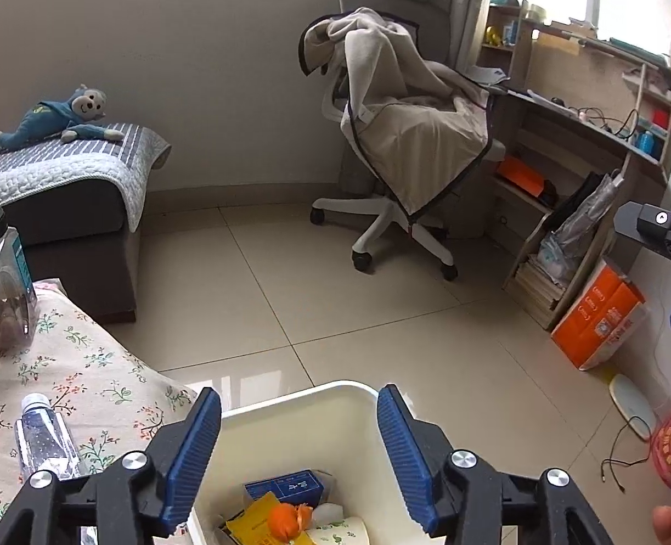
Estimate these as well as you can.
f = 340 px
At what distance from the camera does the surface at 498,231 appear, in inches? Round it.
62in.
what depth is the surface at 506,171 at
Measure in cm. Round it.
I'd say 131cm.
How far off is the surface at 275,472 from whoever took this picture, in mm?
388mm or so.
